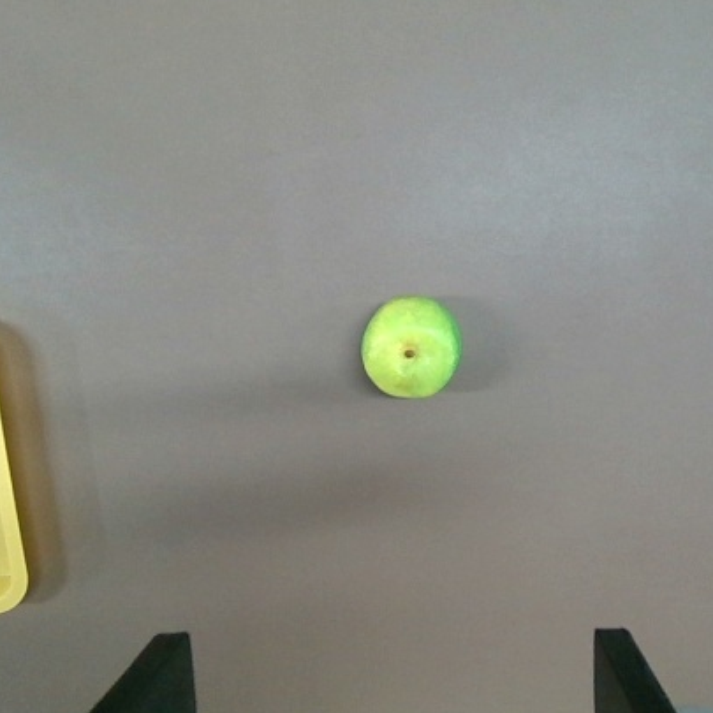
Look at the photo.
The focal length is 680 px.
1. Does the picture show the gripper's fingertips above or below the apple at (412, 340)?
below
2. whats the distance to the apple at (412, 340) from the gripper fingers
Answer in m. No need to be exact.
0.37 meters
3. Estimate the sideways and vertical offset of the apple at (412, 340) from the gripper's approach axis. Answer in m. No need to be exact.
0.01 meters left, 0.06 meters up
